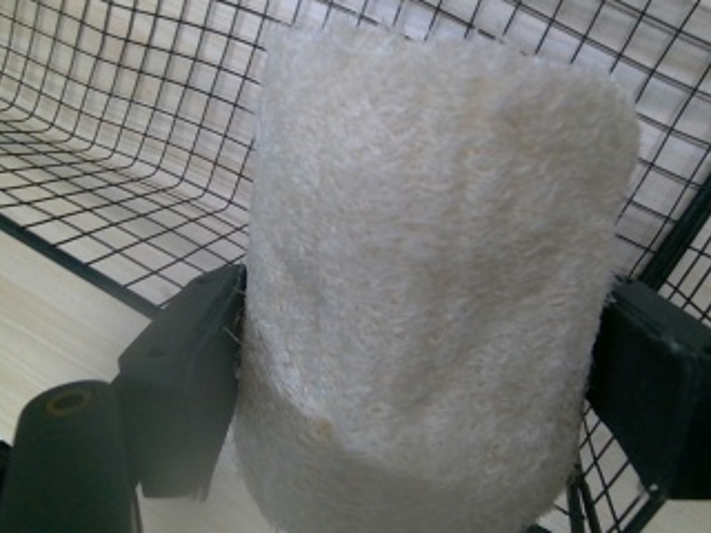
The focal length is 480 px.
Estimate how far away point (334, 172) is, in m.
0.061
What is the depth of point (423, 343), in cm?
6.5
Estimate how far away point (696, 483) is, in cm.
7.1
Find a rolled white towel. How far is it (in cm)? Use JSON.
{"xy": [438, 254], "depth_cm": 6.1}
